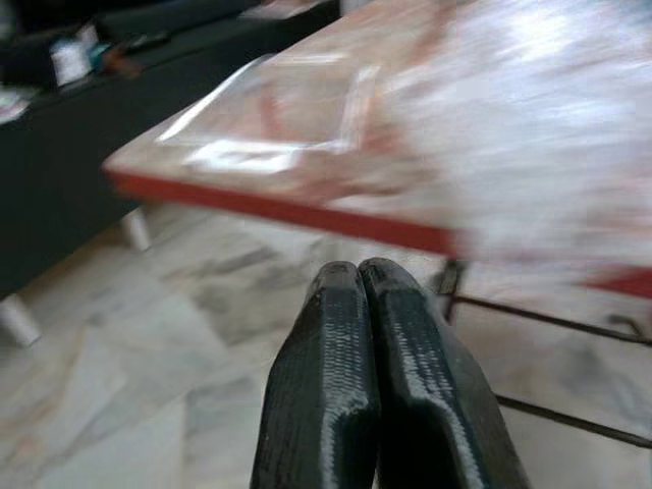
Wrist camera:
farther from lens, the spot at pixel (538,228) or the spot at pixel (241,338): the spot at pixel (241,338)
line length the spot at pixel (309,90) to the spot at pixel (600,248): 23 centimeters
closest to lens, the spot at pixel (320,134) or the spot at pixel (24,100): the spot at pixel (320,134)
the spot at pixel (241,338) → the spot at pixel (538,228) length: 93 centimeters
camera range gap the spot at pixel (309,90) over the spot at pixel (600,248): 16 centimeters
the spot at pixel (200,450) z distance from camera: 83 centimeters
